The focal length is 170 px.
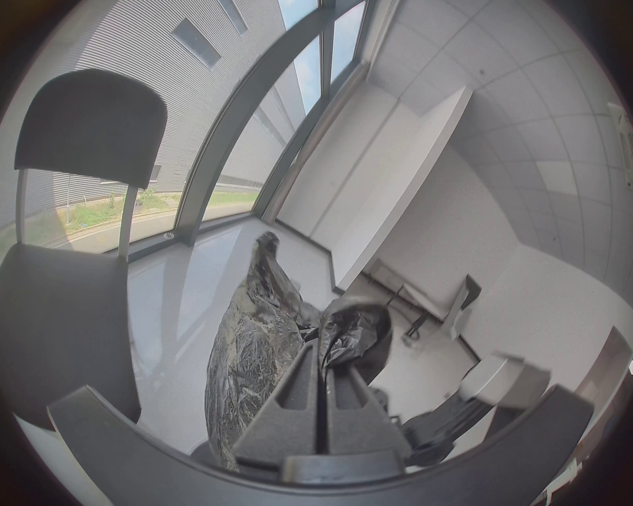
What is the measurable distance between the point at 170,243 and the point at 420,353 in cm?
257.4

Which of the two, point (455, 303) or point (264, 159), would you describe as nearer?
point (264, 159)

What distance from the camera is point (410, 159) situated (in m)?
1.681

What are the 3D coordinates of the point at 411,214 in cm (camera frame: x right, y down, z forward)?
(155.7, -64.7, 254.6)

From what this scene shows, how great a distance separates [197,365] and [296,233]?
245.0 cm

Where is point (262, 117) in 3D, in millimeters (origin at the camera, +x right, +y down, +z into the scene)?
(-478, -1198, 1200)

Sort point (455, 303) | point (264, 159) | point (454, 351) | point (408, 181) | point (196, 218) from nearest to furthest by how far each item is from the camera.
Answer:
point (196, 218)
point (408, 181)
point (264, 159)
point (454, 351)
point (455, 303)

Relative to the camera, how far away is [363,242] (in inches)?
69.47

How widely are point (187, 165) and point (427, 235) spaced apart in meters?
3.243

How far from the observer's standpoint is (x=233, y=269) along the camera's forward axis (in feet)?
3.870

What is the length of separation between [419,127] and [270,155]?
2.226m

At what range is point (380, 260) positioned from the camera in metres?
2.770

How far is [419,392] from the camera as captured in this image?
3.338 feet

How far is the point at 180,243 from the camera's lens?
1.025 m

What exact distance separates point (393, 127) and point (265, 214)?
97.40 inches

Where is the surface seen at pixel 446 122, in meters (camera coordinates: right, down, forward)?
(1.321, -1.350, 1.193)

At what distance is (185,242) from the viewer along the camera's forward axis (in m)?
1.041

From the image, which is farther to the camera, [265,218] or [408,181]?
[265,218]

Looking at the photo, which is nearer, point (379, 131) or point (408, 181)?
point (408, 181)

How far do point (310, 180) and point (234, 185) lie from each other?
4.409ft

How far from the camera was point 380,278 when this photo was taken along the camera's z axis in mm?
2774

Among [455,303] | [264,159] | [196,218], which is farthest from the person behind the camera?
[455,303]

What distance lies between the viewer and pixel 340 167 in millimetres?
2491
